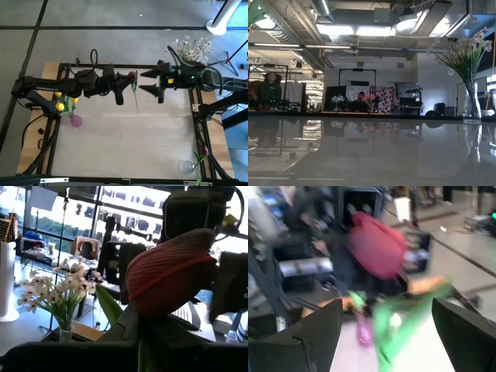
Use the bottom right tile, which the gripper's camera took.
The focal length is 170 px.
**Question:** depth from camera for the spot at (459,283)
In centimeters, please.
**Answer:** That's 220.8 centimeters.

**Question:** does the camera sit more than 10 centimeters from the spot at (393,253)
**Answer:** yes

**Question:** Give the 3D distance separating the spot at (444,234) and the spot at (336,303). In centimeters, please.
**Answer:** 427.5 centimeters

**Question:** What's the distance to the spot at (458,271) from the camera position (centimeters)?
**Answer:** Approximately 245.5 centimeters.

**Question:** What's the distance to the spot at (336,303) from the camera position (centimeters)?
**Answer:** 9.3 centimeters or so.

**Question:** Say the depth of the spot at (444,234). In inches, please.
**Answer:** Approximately 152.6 inches.

